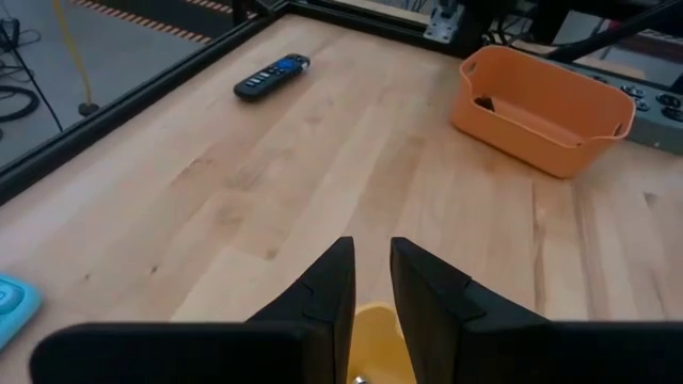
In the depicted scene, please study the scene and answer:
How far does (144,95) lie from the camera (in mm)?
432

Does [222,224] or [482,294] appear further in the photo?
[222,224]

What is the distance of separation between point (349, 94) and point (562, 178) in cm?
30.8

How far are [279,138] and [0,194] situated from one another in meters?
0.27

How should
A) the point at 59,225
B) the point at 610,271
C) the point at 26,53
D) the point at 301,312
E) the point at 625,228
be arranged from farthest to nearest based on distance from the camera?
1. the point at 26,53
2. the point at 625,228
3. the point at 610,271
4. the point at 59,225
5. the point at 301,312

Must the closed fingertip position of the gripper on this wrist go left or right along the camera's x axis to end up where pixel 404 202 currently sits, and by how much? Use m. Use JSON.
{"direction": "right", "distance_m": 0.056}

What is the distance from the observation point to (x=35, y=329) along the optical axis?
0.811 ft

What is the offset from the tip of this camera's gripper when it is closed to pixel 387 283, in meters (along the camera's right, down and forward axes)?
(0.029, 0.059, 0.197)

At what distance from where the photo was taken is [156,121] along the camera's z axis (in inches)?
16.64

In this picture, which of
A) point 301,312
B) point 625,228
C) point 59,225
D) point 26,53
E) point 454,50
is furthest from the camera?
point 26,53

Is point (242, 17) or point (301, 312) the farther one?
point (242, 17)

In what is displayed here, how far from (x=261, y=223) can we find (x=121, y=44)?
93.04 inches

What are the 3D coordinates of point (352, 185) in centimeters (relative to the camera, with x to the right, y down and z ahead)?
(0.9, -1.2, 38.5)

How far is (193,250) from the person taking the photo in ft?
1.00

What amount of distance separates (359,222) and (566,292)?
0.671 ft

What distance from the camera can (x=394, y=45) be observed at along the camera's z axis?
2.116 feet

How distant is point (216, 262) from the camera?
0.30m

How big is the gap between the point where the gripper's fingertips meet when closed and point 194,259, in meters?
0.24

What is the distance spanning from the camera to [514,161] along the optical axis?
0.45 m

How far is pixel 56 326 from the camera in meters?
0.25

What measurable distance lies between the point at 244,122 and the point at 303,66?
0.15 meters

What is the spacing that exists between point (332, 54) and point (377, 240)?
15.15 inches

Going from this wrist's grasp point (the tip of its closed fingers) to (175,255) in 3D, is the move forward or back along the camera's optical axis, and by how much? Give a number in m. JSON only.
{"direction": "forward", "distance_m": 0.191}

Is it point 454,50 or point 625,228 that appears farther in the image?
point 454,50

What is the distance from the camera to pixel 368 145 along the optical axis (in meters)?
0.44

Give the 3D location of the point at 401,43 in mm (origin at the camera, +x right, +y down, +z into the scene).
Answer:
(109, -290, 656)

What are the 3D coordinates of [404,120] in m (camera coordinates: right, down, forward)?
(0.085, -0.105, 0.483)
